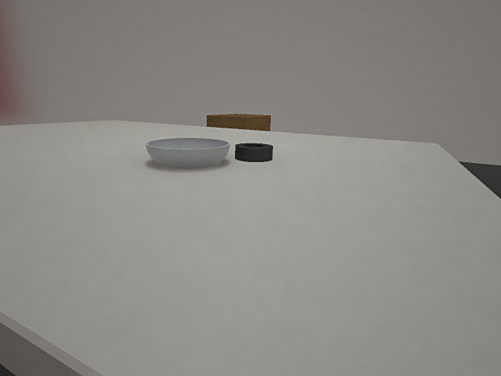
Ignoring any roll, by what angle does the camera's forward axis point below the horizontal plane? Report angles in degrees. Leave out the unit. 17
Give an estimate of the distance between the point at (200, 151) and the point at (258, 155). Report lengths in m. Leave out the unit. 0.093
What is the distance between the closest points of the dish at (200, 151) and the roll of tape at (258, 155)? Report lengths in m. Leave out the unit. 0.013
